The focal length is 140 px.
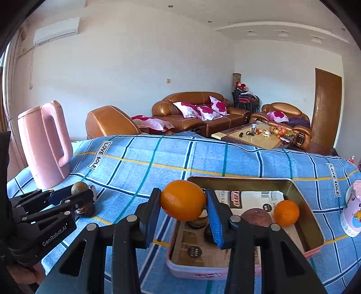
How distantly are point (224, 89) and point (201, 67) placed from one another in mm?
1098

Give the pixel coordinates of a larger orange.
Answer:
[182, 200]

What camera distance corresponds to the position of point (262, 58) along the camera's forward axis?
9.314ft

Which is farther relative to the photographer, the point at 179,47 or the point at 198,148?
the point at 179,47

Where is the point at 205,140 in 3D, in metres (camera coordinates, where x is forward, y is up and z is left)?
(0.320, 0.035, -0.054)

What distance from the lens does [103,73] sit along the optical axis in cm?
164.6

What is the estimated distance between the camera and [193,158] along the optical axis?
0.294 m

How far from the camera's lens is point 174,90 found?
2626 mm

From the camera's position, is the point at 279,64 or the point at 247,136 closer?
the point at 247,136

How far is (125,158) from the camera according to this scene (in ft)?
1.045

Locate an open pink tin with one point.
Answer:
(300,198)

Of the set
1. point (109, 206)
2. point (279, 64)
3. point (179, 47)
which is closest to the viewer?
point (109, 206)

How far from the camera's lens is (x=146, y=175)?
0.286 meters

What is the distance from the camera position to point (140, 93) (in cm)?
221.6

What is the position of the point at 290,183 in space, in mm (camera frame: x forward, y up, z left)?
(198, -52, -203)

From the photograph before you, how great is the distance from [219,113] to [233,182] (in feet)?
8.893

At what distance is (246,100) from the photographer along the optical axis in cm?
323.7

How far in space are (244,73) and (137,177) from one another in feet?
15.084

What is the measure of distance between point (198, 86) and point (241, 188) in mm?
3233
